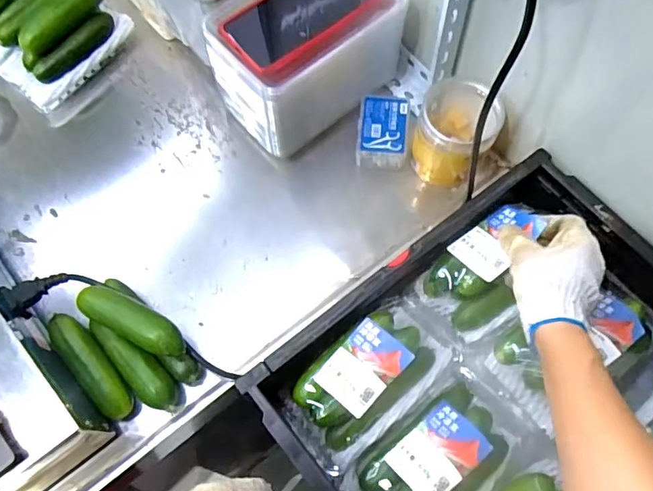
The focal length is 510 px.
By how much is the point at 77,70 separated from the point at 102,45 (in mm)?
47

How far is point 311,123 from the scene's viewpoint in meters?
0.689

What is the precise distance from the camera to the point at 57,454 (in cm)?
47.2

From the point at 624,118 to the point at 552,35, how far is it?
9.7cm

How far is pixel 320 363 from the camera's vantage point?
0.490 meters

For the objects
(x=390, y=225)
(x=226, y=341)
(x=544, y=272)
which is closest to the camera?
(x=544, y=272)

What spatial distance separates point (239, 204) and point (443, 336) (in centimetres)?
28.1

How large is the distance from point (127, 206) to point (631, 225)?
550mm

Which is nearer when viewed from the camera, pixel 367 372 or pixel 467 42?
pixel 367 372

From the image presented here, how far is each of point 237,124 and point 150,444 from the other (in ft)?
1.312

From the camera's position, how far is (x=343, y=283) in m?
0.573

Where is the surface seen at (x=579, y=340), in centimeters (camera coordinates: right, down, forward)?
(19.3, 7.5, 39.1)

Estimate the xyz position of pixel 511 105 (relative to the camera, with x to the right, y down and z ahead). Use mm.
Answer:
(198, -146, 573)

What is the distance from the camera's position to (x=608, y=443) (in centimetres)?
33.7

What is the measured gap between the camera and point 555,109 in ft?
1.727

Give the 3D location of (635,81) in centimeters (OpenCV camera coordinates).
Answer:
(25.3, -13.1, 44.4)

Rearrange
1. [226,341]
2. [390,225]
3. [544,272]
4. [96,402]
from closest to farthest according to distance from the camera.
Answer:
1. [544,272]
2. [96,402]
3. [226,341]
4. [390,225]

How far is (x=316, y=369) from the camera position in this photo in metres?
0.485

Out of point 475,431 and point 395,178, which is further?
point 395,178

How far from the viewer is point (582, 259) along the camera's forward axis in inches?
17.12

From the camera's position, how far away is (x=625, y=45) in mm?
435

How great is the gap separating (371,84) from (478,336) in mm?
356
